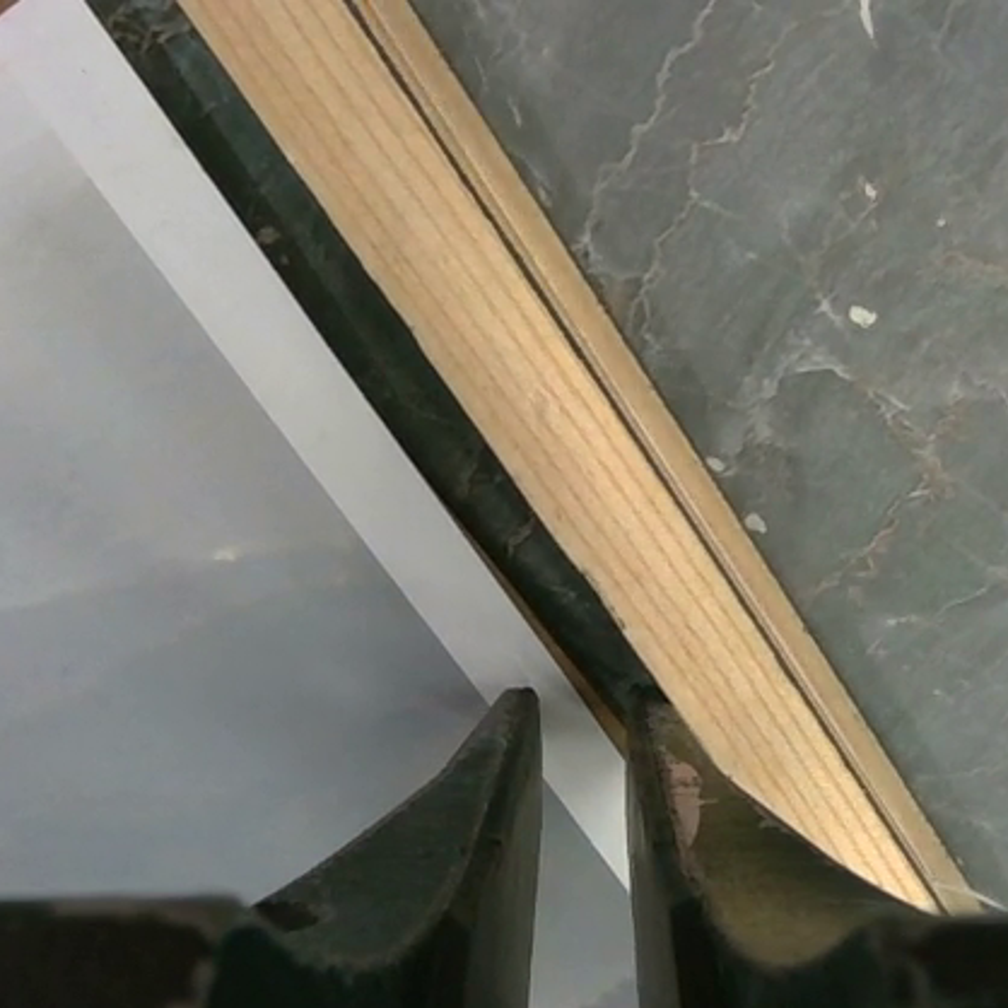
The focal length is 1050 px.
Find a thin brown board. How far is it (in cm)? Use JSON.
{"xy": [333, 61], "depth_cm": 12.4}
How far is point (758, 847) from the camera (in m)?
0.09
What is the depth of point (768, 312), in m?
0.14
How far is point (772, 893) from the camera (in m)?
0.08
